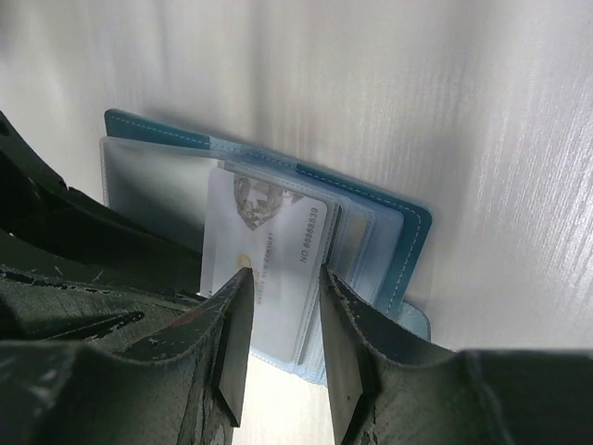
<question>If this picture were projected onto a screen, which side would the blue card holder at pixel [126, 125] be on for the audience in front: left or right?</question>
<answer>left</answer>
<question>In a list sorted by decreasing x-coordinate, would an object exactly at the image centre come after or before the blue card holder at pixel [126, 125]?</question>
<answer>before</answer>
